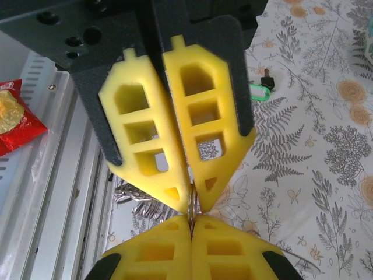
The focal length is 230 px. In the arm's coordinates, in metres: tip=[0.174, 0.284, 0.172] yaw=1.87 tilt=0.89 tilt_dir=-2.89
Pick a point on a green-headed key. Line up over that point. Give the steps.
Green-headed key: pixel (260, 92)
Spot straight below the gripper: (181, 241)
Offset right in the picture ≈ 0.109 m
Offset up in the picture ≈ 0.185 m
Picture right, in the arm's axes = (cos(yaw), sin(yaw)) = (cos(1.87), sin(1.87)) = (-0.295, 0.956)
Picture up, in the arm's axes = (-sin(yaw), cos(yaw)) = (-0.956, -0.295)
Move = offset right · picture right + offset up · picture up = 0.109 · (-0.295, 0.956) + 0.185 · (-0.956, -0.295) = (-0.209, 0.050) m
Goal = tip + move = (0.174, 0.284) + (-0.209, 0.050) = (-0.035, 0.334) m
Length of the move = √((-0.209)² + 0.050²) = 0.215 m
Already lined up (within 0.02 m)? 0.215 ≥ 0.02, so no
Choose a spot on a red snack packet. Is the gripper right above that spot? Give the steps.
Red snack packet: pixel (14, 119)
Spot straight below the gripper: (181, 241)
Offset right in the picture ≈ -0.192 m
Offset up in the picture ≈ 0.129 m
Picture right, in the arm's axes = (cos(yaw), sin(yaw)) = (cos(1.87), sin(1.87)) = (-0.295, 0.956)
Picture up, in the arm's axes = (-sin(yaw), cos(yaw)) = (-0.956, -0.295)
Move = offset right · picture right + offset up · picture up = -0.192 · (-0.295, 0.956) + 0.129 · (-0.956, -0.295) = (-0.067, -0.222) m
Goal = tip + move = (0.174, 0.284) + (-0.067, -0.222) = (0.107, 0.062) m
Length of the move = √((-0.067)² + (-0.222)²) = 0.232 m
Lined up (within 0.02 m)? 0.232 ≥ 0.02, so no
